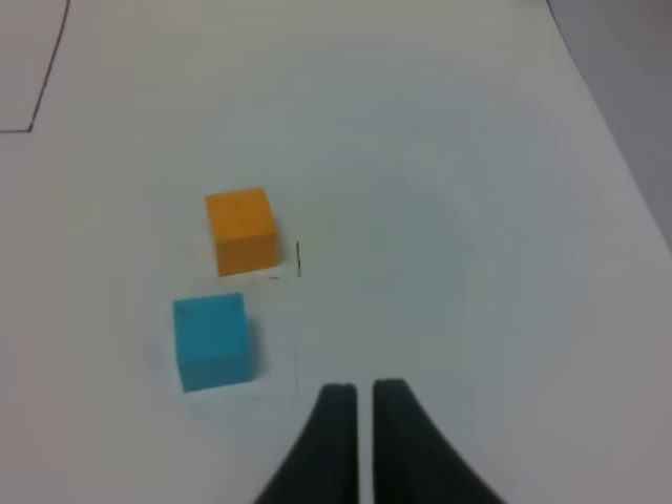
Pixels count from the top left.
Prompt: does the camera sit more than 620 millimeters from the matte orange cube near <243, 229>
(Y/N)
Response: N

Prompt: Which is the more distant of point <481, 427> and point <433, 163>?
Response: point <433, 163>

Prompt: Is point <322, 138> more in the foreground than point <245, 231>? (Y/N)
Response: N

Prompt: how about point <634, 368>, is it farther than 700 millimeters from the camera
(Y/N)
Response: N

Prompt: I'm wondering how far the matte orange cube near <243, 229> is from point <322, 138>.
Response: 151 millimeters

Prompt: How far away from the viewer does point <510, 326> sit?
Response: 416 millimeters

